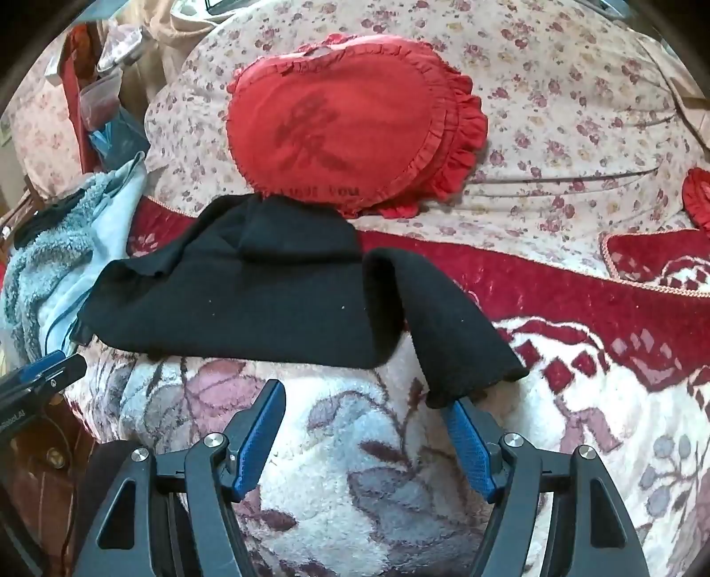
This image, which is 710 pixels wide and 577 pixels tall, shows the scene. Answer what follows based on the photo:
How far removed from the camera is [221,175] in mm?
499

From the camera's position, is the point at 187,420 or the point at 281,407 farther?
the point at 187,420

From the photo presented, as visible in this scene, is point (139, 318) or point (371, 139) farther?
point (371, 139)

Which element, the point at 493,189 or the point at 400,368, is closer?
the point at 400,368

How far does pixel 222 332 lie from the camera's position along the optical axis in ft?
0.716

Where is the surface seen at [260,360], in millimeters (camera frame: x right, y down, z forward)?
(-77, 37, 208)

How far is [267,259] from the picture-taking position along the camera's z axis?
9.56 inches

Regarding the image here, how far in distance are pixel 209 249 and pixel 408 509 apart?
0.303 m

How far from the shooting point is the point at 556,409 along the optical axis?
14.9 centimetres

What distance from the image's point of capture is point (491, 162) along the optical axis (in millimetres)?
337

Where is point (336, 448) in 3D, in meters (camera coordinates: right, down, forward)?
(-0.014, 0.088, 0.164)

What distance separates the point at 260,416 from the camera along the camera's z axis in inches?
3.63

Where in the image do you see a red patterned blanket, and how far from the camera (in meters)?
(577, 302), 0.204 meters

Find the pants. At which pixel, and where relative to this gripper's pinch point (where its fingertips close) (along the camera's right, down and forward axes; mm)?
[266, 306], offset (-79, -43, 97)

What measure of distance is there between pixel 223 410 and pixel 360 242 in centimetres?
19.9

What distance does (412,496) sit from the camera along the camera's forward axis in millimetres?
136

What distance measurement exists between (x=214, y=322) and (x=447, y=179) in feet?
1.141

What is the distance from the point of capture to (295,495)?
149mm

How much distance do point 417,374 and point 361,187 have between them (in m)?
0.280
